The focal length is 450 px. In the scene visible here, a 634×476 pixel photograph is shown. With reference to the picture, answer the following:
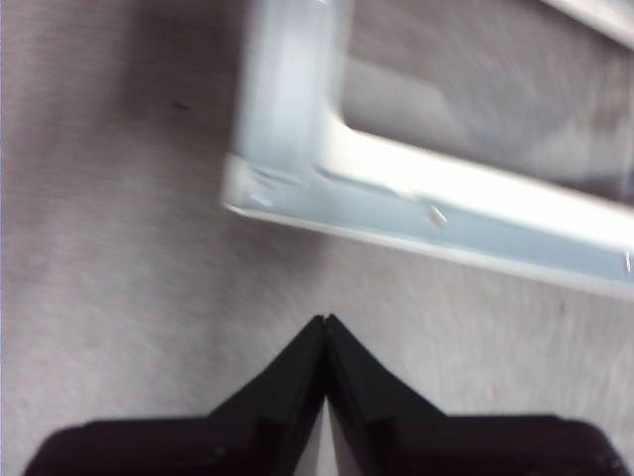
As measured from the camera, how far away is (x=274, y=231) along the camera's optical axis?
0.687 ft

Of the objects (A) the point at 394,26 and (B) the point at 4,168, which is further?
(A) the point at 394,26

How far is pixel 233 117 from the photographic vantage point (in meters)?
0.202

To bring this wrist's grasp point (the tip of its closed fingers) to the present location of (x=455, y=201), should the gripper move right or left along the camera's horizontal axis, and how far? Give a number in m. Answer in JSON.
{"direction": "right", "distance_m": 0.055}

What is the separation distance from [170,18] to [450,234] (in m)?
0.150

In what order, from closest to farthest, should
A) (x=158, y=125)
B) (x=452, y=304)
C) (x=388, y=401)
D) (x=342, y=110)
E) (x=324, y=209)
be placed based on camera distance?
(x=388, y=401) < (x=324, y=209) < (x=158, y=125) < (x=342, y=110) < (x=452, y=304)

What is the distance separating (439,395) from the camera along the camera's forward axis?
0.245 meters

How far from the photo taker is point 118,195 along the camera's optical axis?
7.25 inches

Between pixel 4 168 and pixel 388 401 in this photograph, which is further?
pixel 4 168

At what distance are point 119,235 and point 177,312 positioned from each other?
0.040m

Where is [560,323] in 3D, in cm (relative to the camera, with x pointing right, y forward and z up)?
(14.5, 27.9, -5.3)

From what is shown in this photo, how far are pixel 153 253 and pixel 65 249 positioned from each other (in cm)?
3.2

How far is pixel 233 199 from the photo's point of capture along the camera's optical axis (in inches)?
7.93

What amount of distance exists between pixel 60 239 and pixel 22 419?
7.0cm

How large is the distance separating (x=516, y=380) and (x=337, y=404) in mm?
204

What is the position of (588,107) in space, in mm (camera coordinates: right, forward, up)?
(168, 288, 83)

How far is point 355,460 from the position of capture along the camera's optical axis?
0.083 m

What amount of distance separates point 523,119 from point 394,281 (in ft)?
0.417

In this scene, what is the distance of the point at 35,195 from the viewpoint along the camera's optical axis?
173mm

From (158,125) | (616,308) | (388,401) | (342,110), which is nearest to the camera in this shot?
(388,401)

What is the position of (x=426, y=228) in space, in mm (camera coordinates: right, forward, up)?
(42, 186, 4)

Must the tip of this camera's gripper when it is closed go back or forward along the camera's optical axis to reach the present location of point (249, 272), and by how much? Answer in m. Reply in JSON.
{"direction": "forward", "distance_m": 0.081}

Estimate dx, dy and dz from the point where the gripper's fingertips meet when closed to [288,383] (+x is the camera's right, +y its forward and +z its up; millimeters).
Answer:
(-8, -33, 1)

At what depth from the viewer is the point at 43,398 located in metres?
0.173

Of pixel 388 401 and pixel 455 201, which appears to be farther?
pixel 455 201

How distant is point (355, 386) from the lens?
8.9 cm

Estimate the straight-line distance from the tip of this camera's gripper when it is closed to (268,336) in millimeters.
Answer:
90
